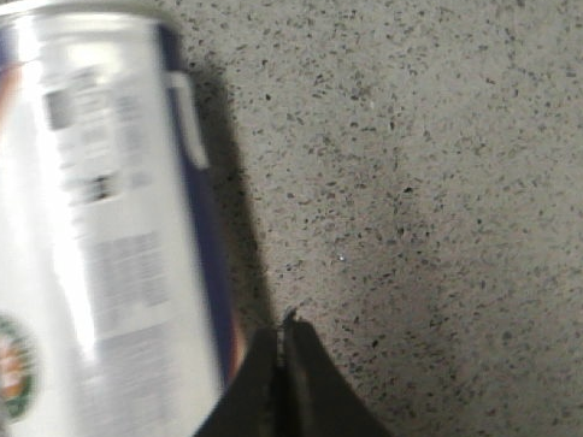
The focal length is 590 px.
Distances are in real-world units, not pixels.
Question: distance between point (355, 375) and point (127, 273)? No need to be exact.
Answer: approx. 0.11 metres

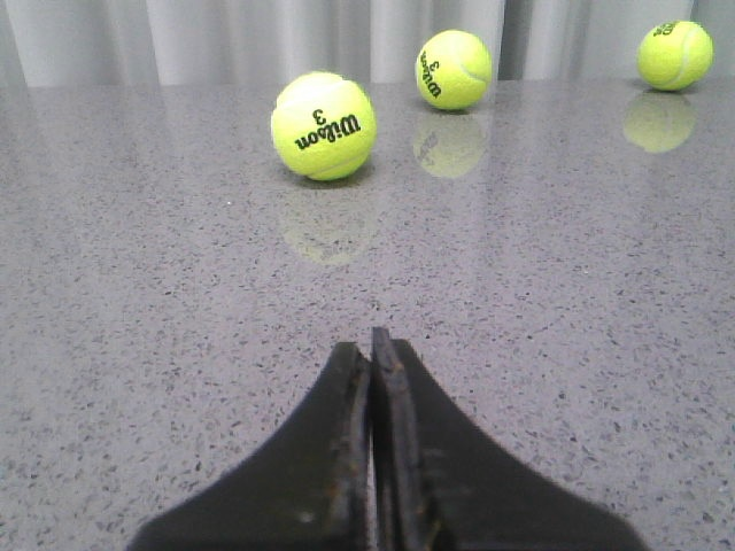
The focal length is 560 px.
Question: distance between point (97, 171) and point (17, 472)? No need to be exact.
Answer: approx. 0.27 metres

